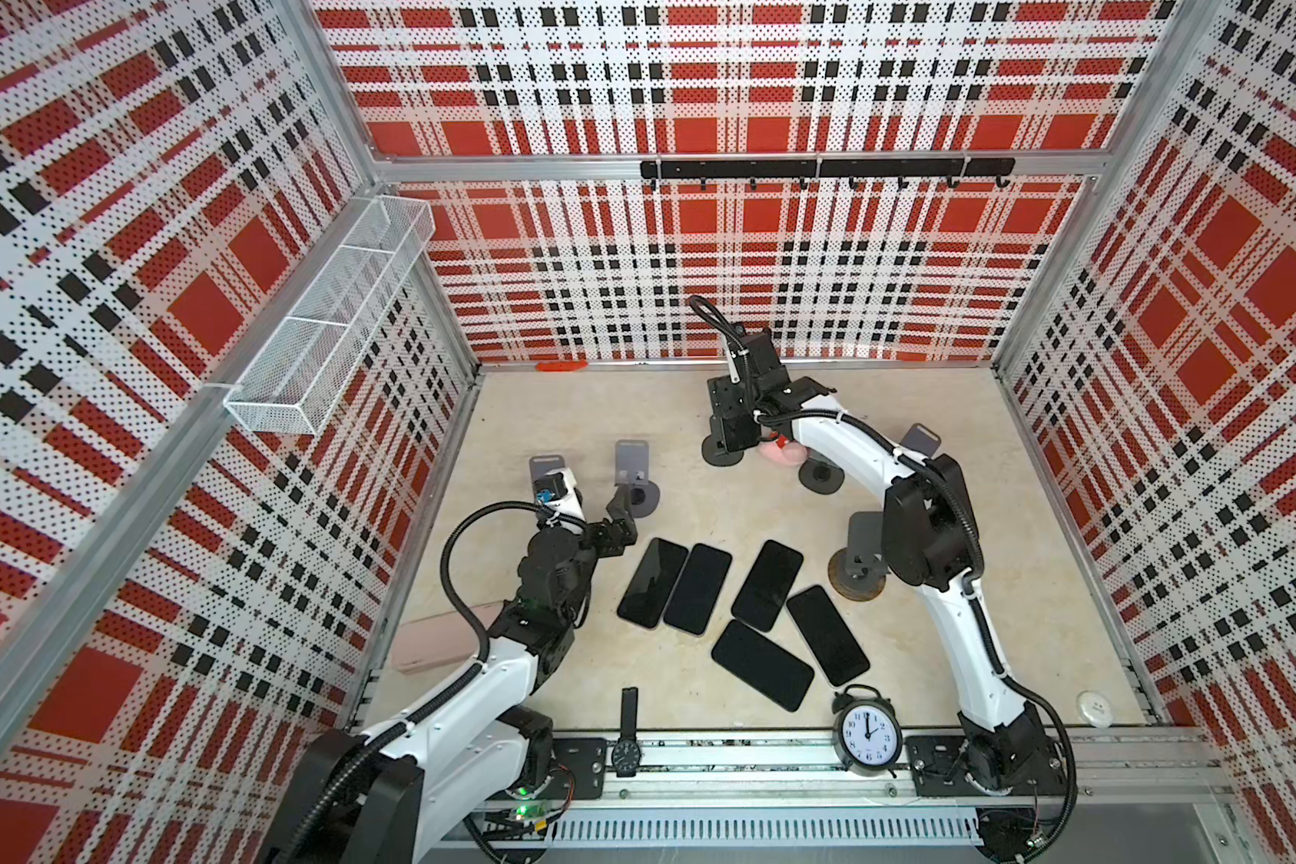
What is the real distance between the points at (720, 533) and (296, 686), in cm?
63.7
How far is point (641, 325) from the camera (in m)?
1.22
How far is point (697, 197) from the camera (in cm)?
98.5
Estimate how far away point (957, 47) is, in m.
0.80
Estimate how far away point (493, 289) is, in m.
1.12
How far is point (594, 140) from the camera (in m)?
0.90
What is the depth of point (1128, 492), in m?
0.91
